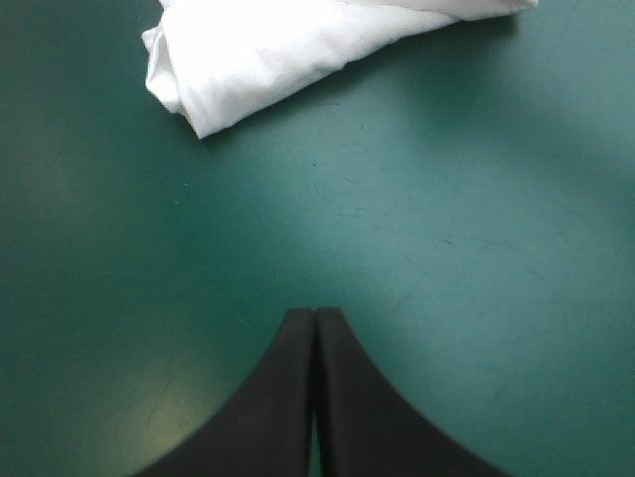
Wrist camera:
If I'm looking through this camera, how far away is the T-shirt located at (249, 70)? Answer: 32.5 centimetres.
How far is the spot at pixel (388, 163) from where the picture was taken? Answer: 32.2 centimetres.
camera to the spot at pixel (225, 225) distance pls Answer: 32.5 centimetres.
